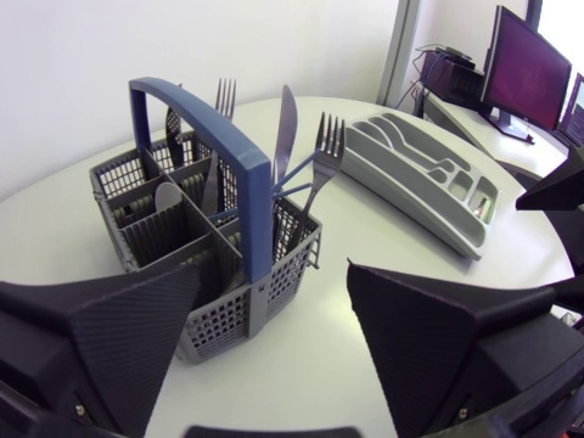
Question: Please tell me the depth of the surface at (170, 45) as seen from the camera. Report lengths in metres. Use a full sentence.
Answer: The range from the camera to the surface at (170, 45) is 0.458 m.

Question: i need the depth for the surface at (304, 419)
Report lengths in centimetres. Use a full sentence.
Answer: The range from the camera to the surface at (304, 419) is 21.4 cm.

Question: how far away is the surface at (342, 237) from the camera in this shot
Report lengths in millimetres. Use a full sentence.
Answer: The surface at (342, 237) appears at a camera distance of 390 mm.

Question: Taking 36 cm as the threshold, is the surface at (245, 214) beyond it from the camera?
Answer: nope

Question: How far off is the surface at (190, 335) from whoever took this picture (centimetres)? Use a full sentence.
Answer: The distance between the lens and the surface at (190, 335) is 18.4 cm.

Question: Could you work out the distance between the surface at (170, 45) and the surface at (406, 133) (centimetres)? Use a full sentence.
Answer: As the crow flies, the surface at (170, 45) to the surface at (406, 133) is 58.7 cm.

